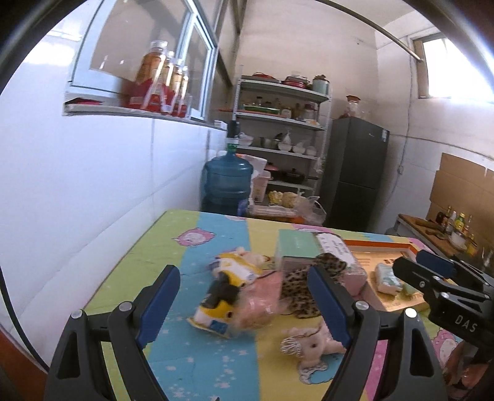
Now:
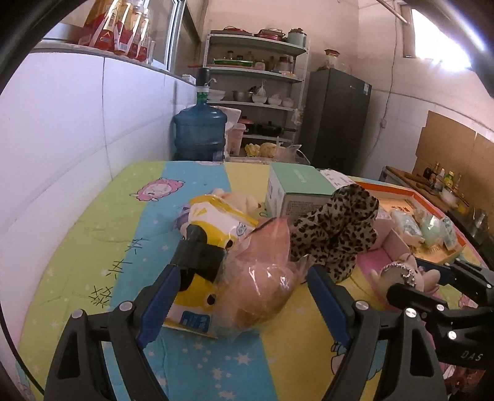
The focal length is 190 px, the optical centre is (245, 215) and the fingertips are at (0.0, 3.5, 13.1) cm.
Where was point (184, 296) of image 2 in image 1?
[214, 311]
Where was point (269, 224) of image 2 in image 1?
[270, 275]
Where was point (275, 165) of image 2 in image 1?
[281, 232]
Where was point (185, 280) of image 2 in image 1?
[215, 303]
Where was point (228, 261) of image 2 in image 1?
[241, 294]
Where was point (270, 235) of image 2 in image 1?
[268, 282]
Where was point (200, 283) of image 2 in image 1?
[223, 305]
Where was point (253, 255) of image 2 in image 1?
[256, 292]
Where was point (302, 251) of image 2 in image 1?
[291, 294]
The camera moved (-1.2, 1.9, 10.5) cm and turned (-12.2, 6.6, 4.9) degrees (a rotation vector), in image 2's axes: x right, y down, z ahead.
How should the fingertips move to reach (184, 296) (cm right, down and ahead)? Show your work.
Same point in image 1: (214, 311)
Lens distortion: too large to triangulate
Estimated depth ≈ 11.2 cm
Right of the camera ≈ -4.0 cm
Down from the camera ≈ 5.3 cm
Offset = (right, down, depth) - fingertips = (-4.0, 5.3, 11.2) - (0.0, 3.5, 13.1) = (-4.0, 1.8, -1.9) cm
Is that point where the fingertips would close? maybe
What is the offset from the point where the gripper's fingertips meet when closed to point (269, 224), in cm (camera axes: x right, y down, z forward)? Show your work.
Same point in image 1: (270, 275)
Lens distortion: too large to triangulate
Estimated depth ≈ 17.1 cm
Right of the camera = (x - centre x) × depth / focal length = (269 - 245) × 17.1 / 190 = 2.2 cm
Down from the camera = (y - centre y) × depth / focal length = (224 - 215) × 17.1 / 190 = 0.8 cm
Offset = (right, down, depth) - fingertips = (2.2, 0.8, 17.1) - (0.0, 3.5, 13.1) = (2.2, -2.7, 4.0) cm
Is that point where the fingertips would close? no
